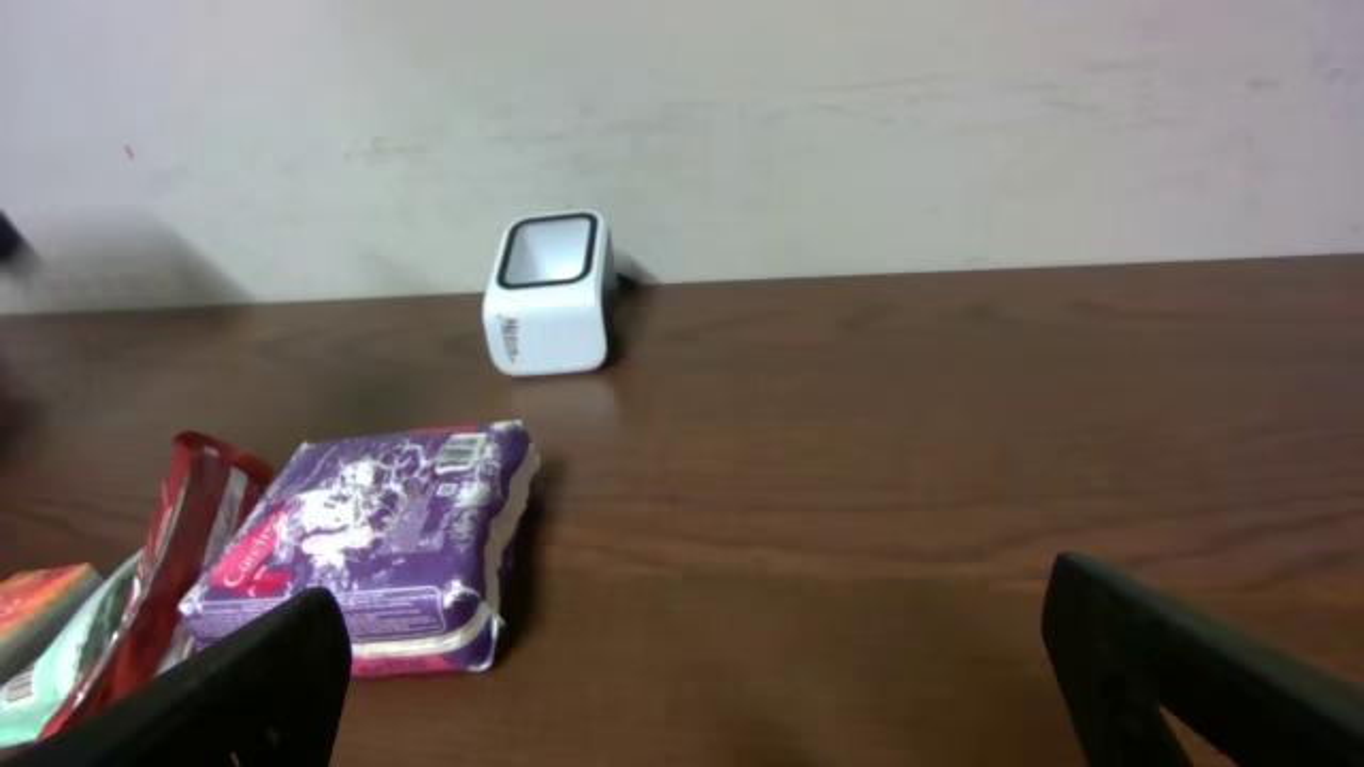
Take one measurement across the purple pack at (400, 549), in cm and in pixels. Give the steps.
Physical size: about 12.3 cm
Opposite edges: (220, 558), (509, 545)
Apparent size = sqrt((509 - 220)^2 + (558 - 545)^2) = 289 px
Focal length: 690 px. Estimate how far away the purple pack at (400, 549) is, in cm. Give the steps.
Depth = focal length * physical size / apparent size = 690 * 12.3 / 289 = 29.4 cm
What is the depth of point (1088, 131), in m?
0.506
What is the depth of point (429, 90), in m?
0.585
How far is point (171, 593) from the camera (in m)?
0.295
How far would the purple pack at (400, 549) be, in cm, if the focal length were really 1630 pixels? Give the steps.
Depth = focal length * physical size / apparent size = 1630 * 12.3 / 289 = 69.4 cm
